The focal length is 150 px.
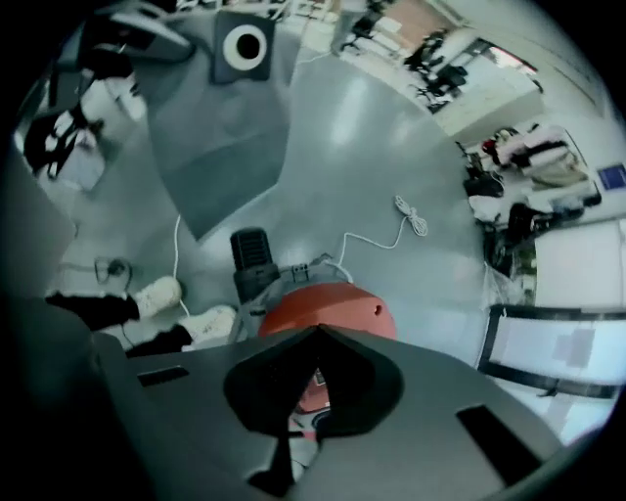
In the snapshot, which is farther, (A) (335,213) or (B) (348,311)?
(A) (335,213)

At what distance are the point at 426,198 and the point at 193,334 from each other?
1.490 m

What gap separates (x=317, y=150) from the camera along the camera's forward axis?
64.1 centimetres

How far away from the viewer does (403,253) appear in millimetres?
743

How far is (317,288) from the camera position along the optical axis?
0.184m

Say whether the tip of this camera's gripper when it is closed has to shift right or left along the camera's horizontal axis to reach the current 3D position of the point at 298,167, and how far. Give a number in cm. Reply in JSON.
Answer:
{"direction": "left", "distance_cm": 6.8}

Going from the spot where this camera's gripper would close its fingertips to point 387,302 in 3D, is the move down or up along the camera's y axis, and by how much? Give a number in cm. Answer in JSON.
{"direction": "down", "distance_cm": 20.0}

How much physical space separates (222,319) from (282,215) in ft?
1.531

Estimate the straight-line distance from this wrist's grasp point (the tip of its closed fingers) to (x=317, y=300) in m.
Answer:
0.049

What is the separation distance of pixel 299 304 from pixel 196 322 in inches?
21.91

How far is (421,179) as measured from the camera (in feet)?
2.828

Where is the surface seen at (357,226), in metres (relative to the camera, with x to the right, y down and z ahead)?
(0.196, -0.125, 0.671)

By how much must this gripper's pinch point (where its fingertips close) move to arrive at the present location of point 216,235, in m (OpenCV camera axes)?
(-0.378, -0.123, 0.407)

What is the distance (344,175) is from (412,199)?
483mm

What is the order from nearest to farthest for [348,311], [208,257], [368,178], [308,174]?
[348,311], [208,257], [308,174], [368,178]

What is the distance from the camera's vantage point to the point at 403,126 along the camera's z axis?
2.940 ft

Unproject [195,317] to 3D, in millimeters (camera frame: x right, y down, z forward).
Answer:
(-451, 241, 441)

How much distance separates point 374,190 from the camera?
717 millimetres

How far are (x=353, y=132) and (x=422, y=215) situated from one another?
2.183ft

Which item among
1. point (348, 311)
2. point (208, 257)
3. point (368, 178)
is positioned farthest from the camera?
point (368, 178)

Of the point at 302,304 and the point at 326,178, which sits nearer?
the point at 302,304

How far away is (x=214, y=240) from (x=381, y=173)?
0.901 m

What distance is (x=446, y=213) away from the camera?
0.931 meters

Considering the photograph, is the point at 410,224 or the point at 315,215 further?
the point at 410,224

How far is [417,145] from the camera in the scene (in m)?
0.915

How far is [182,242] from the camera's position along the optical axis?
474 millimetres

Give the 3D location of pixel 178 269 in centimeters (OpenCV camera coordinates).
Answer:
(-54.4, 6.5, 46.4)
